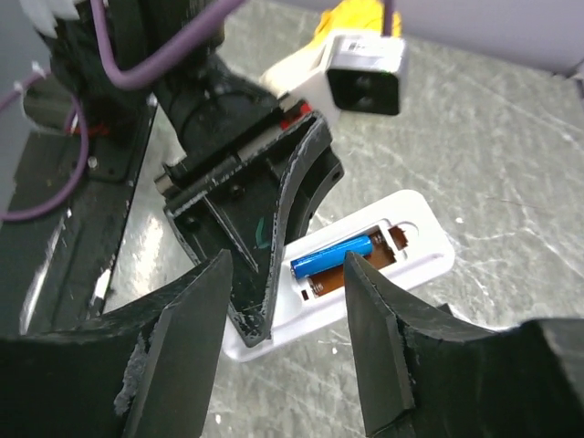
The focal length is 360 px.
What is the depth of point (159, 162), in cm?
44.3
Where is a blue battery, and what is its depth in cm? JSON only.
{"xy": [329, 257], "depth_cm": 18.4}
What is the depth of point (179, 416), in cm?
8.6
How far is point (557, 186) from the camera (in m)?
0.572
